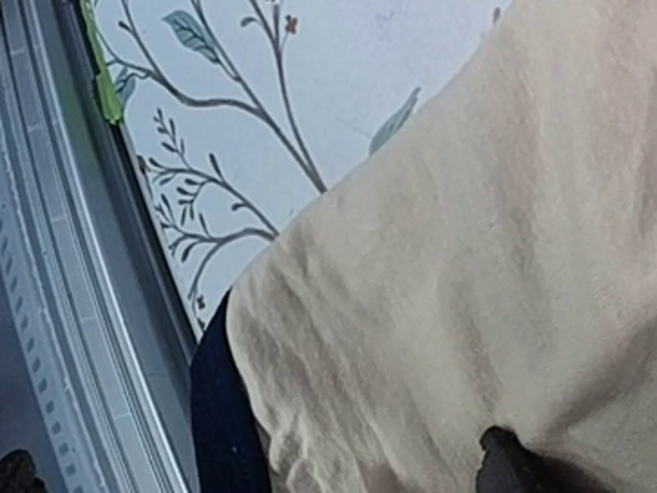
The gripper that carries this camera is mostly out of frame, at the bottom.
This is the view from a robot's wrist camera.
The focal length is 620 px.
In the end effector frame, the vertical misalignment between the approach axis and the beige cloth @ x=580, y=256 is 1.6 in up.
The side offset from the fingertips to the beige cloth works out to 1.8 in right.
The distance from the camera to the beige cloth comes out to 3.1 in.
